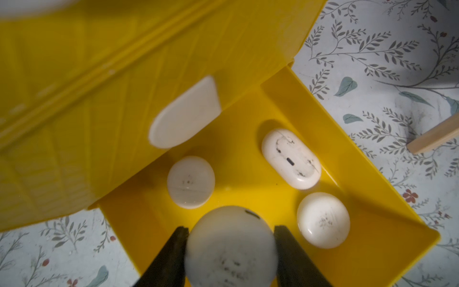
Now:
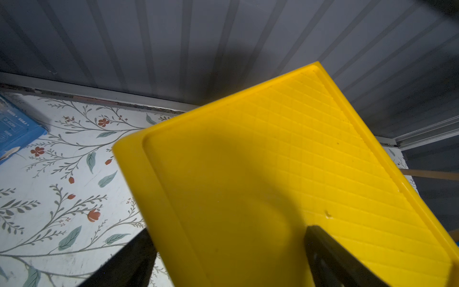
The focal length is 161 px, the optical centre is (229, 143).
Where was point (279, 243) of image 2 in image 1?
moved
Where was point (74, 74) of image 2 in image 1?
out of view
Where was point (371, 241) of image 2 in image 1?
moved
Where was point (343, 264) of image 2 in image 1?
on the gripper
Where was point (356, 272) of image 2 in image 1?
on the gripper
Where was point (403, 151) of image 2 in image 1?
out of view
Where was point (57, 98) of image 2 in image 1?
out of view
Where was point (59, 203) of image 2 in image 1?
out of view
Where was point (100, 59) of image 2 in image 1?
out of view
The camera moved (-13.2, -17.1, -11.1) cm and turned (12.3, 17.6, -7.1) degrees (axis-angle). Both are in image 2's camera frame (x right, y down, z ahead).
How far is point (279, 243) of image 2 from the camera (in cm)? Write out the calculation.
Same point in image 1: it moved, so can't triangulate
Estimated depth ≈ 9.0 cm
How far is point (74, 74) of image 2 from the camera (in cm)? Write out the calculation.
Same point in image 1: out of view, so can't triangulate
Estimated depth ≈ 30.0 cm
